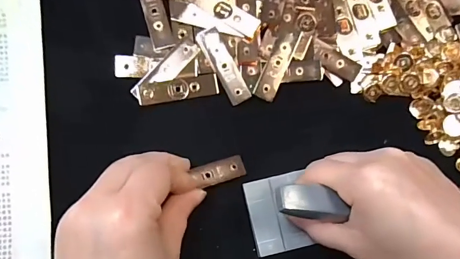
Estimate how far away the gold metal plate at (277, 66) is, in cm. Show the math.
Edges: (293, 30), (262, 99)
Actual span: about 5.8 cm
Span in pixels = sqrt((293 - 262)^2 + (99 - 30)^2) = 76 px
Focal length: about 380 px
Depth = focal length * actual span / span in pixels = 380 * 5.8 / 76 = 29.0 cm
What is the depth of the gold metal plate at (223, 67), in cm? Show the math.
Edges: (203, 29), (244, 101)
Actual span: about 6.3 cm
Span in pixels = sqrt((244 - 203)^2 + (101 - 29)^2) = 83 px
Depth = focal length * actual span / span in pixels = 380 * 6.3 / 83 = 28.8 cm
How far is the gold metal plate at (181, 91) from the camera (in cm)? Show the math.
Edges: (134, 97), (217, 82)
Actual span: about 6.4 cm
Span in pixels = sqrt((217 - 134)^2 + (97 - 82)^2) = 84 px
Depth = focal length * actual span / span in pixels = 380 * 6.4 / 84 = 29.0 cm
